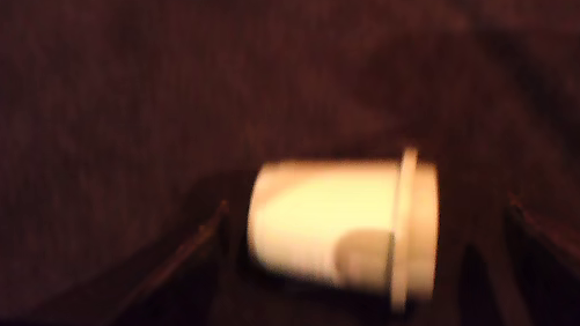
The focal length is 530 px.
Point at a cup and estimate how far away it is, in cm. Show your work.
Pixel: (352, 226)
Edges: (248, 230), (437, 230)
Apparent size = 437 - 248 = 189 px
Actual size: about 4.5 cm
Distance from the camera = focal length * actual size / apparent size = 530 * 4.5 / 189 = 12.6 cm
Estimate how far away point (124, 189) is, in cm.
14.5
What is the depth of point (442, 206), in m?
0.153
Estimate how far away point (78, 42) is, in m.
0.172
